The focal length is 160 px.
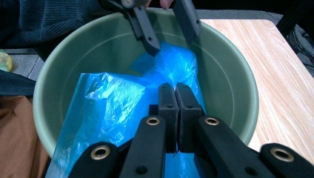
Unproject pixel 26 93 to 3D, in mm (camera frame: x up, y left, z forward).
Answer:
(-12, 299, 365)

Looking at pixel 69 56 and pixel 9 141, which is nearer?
pixel 69 56

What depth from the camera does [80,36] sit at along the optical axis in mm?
198

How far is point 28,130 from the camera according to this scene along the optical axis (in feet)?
1.035

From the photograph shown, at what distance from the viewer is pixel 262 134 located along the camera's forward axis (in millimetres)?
333

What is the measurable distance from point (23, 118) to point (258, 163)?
0.421 metres

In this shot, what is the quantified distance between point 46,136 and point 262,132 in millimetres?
378

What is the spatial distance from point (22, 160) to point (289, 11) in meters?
1.653

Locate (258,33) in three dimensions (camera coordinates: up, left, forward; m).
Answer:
(0.178, -0.327, 0.516)

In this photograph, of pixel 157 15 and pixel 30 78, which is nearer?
pixel 157 15

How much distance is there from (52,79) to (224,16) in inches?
61.12

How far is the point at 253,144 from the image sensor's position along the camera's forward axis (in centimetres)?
32.2

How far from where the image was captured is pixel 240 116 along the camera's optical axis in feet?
0.496

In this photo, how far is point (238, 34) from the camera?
510mm

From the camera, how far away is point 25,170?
272mm

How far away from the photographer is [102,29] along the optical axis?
0.715 ft

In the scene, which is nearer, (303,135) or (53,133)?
(53,133)
